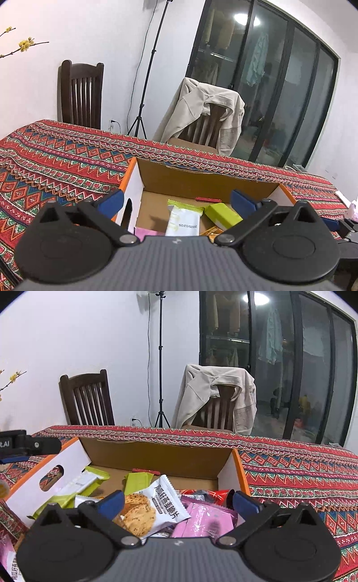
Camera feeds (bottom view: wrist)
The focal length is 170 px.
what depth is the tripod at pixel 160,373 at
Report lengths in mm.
Roughly 1522 millimetres from the viewpoint.
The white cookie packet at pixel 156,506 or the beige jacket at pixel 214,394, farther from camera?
the beige jacket
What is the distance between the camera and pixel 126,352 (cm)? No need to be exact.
The depth is 113 centimetres.
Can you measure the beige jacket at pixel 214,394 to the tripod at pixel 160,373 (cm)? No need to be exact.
Best guess: 75 centimetres.
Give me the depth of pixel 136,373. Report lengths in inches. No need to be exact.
Roughly 53 inches from the viewpoint.
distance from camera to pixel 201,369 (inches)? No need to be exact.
40 inches.
